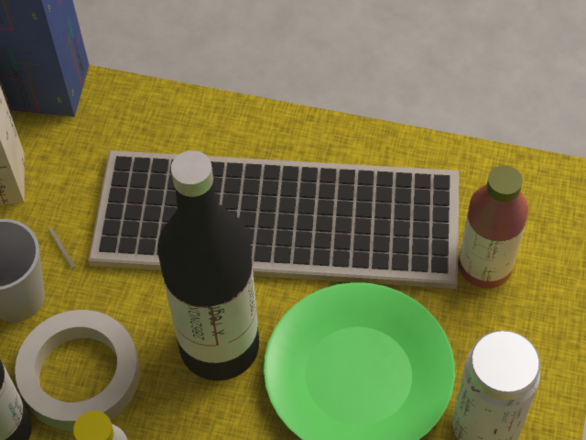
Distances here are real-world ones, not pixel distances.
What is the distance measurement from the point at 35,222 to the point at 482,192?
1.482ft

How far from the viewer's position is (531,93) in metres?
2.200

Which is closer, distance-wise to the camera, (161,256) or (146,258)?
(161,256)

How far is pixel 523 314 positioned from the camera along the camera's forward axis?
46.99 inches

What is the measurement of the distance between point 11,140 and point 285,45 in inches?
43.04

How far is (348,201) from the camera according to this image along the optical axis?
1.247 metres

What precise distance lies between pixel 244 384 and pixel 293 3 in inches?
50.48

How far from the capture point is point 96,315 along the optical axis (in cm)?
117.4

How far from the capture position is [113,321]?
3.842 ft

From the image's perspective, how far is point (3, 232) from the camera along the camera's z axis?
1.170 meters

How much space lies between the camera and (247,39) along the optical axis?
7.462ft

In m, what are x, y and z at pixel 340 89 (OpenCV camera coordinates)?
(0.083, -0.231, 2.213)

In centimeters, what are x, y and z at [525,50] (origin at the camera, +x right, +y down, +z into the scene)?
(41.7, -30.3, 224.9)

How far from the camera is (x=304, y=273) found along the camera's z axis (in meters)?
1.207

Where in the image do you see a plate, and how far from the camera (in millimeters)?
(359,366), 1165 millimeters

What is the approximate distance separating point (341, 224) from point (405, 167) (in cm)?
10.3

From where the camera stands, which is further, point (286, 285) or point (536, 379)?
point (286, 285)

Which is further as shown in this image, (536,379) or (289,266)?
(289,266)
